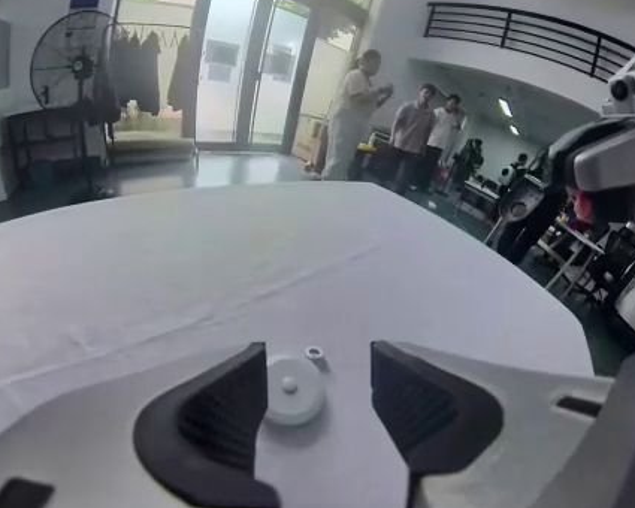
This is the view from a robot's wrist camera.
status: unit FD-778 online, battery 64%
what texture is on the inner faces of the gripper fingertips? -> Ridged
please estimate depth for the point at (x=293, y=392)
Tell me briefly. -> Somewhere near 146 mm.
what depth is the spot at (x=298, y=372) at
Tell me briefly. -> Somewhere near 158 mm.
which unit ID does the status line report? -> The status line reports unit FD-778.
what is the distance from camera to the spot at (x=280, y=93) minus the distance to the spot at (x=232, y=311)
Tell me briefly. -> 2840 mm behind.
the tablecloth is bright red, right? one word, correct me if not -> White
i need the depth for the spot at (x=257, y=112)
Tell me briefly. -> Its depth is about 3045 mm.
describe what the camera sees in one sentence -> A gripper's two dark fingertips are over a white-covered table with a small round white object between them, and people, a large fan and glass doors are in the background.
